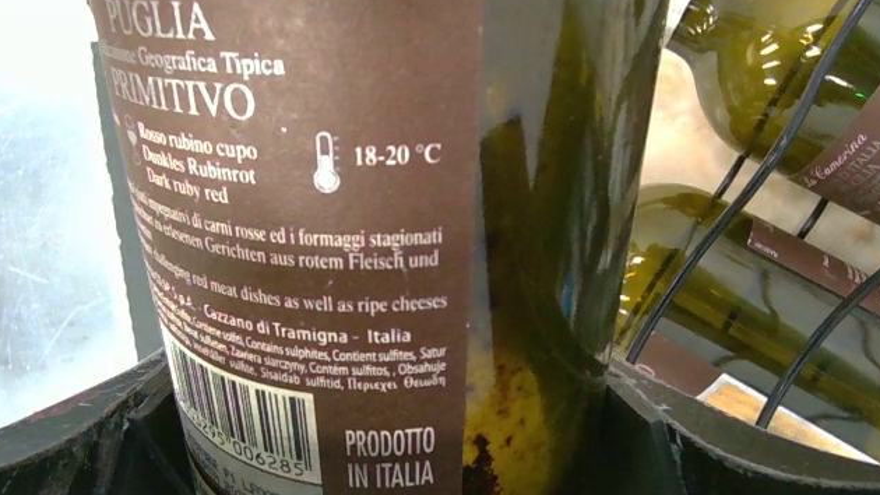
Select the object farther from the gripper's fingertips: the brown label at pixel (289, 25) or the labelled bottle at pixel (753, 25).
labelled bottle
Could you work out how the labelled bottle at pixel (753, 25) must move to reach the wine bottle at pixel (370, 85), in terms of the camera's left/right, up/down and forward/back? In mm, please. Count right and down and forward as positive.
-122, +62, -148
